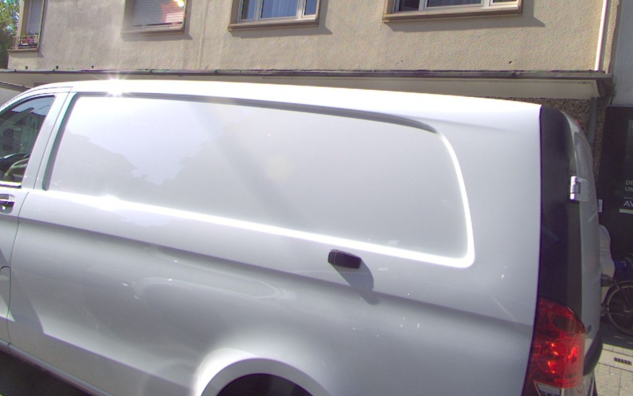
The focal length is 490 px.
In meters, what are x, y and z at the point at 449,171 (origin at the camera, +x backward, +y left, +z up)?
(-1.57, -0.43, 0.08)

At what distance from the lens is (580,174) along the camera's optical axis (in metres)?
1.50

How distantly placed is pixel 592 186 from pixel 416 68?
6.95m

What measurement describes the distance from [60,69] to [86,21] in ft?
5.05

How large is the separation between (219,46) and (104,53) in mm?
4109

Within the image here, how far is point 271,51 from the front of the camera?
9.84m

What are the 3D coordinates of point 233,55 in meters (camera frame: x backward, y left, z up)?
(-10.41, 1.73, 2.90)

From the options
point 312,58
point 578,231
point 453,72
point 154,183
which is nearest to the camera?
point 578,231

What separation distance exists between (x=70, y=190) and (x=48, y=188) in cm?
20

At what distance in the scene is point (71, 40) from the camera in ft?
45.0

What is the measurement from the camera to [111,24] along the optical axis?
1274cm

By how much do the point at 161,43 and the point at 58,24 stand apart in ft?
14.8

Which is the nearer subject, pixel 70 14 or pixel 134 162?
pixel 134 162

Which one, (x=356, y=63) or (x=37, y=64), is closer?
(x=356, y=63)

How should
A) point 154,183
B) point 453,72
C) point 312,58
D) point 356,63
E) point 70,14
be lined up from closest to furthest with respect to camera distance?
point 154,183
point 453,72
point 356,63
point 312,58
point 70,14

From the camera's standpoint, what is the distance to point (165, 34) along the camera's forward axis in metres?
11.6

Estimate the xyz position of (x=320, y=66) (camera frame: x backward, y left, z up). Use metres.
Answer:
(-9.18, -0.08, 2.38)

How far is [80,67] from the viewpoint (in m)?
13.4

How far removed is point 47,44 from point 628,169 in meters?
14.8

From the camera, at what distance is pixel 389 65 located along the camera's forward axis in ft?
27.5

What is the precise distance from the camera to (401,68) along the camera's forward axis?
8.25 metres

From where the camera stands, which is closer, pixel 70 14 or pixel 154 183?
pixel 154 183

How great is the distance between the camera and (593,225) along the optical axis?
1461 mm
